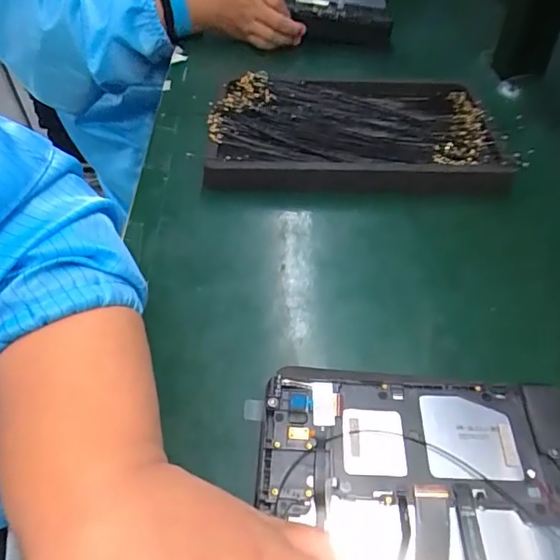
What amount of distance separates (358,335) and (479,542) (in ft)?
0.444

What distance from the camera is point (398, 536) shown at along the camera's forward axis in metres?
0.209

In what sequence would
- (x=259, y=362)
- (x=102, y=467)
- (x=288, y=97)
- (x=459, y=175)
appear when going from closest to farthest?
(x=102, y=467) → (x=259, y=362) → (x=459, y=175) → (x=288, y=97)

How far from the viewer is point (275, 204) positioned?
40.5cm

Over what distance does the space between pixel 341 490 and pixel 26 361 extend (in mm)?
142

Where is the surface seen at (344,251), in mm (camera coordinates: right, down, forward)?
(46, -21, 357)

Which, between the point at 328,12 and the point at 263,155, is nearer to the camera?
the point at 263,155

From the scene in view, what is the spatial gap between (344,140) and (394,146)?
4.2cm

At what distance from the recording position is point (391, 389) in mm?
253

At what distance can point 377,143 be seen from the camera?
1.404ft

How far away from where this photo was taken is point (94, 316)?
0.211m

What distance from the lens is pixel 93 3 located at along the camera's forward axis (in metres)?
0.549

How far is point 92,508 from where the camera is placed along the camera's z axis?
164 millimetres

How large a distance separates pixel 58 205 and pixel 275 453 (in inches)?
5.84

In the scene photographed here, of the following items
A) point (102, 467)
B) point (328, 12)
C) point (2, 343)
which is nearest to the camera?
point (102, 467)

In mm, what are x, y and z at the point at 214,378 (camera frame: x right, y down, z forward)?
(-38, 57, 292)

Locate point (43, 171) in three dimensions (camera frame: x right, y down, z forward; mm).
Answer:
(-103, -47, 219)

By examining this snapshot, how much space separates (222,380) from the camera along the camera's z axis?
290 millimetres

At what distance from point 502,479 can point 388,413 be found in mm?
57

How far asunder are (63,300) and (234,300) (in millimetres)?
136

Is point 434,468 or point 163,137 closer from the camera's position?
point 434,468

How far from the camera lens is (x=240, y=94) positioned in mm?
467
